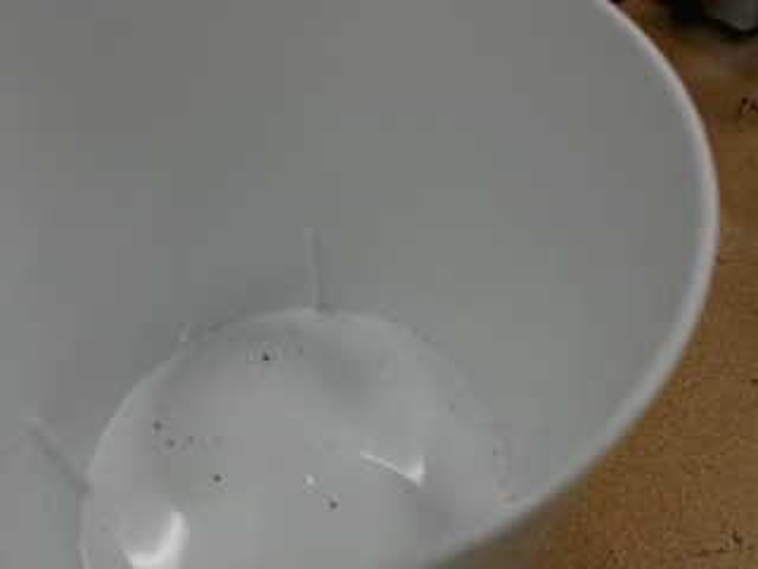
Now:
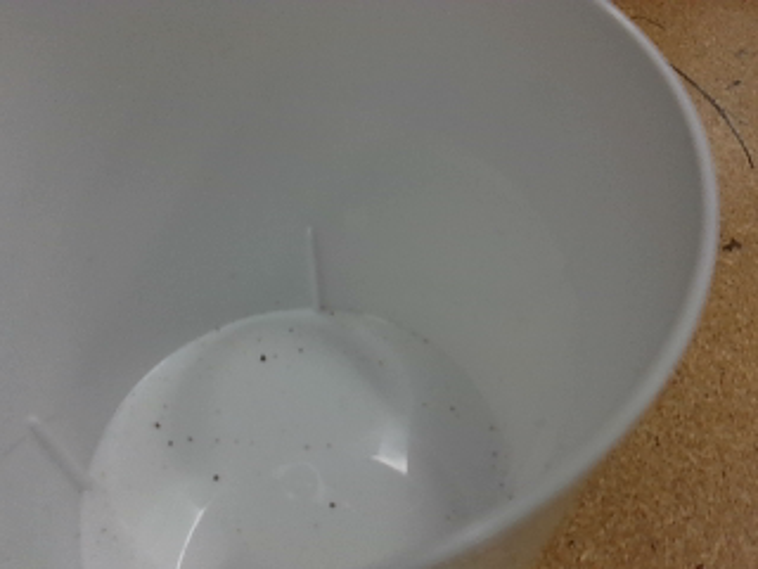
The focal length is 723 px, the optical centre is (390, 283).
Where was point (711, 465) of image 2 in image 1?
[622, 496]
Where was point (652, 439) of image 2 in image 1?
[589, 482]
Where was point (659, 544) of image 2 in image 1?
[590, 539]
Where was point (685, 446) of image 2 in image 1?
[608, 485]
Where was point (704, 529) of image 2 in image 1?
[616, 532]
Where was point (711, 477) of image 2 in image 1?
[622, 503]
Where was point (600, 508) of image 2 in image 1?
[559, 520]
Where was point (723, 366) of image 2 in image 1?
[633, 438]
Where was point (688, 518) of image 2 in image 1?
[607, 525]
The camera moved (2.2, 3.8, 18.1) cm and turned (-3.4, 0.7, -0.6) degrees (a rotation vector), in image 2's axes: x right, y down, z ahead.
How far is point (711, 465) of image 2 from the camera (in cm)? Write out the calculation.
Same point in image 1: (622, 496)
Lens distortion: small
With the camera's turn undone = (622, 496) rotated by (3.4, -0.7, 0.6) degrees = (607, 452)
Parallax in x = 607 - 711 = -104 px
Pixels from centre = 607 - 390 = 217 px
Depth = (focal length * move right - pixels from centre * move ahead) / parallax = (723 * 2.2 - 217 * 18.1) / (-104) = (1590.6 - 3927.7) / (-104) = -2337.1 / (-104) = 22.5 cm
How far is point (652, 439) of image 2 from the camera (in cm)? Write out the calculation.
Same point in image 1: (589, 482)
Lens distortion: small
With the camera's turn undone = (589, 482) rotated by (3.4, -0.7, 0.6) degrees = (575, 438)
Parallax in x = 575 - 652 = -77 px
Pixels from centre = 575 - 390 = 185 px
Depth = (focal length * move right - pixels from centre * move ahead) / parallax = (723 * 2.2 - 185 * 18.1) / (-77) = (1590.6 - 3348.5) / (-77) = -1757.9 / (-77) = 22.8 cm
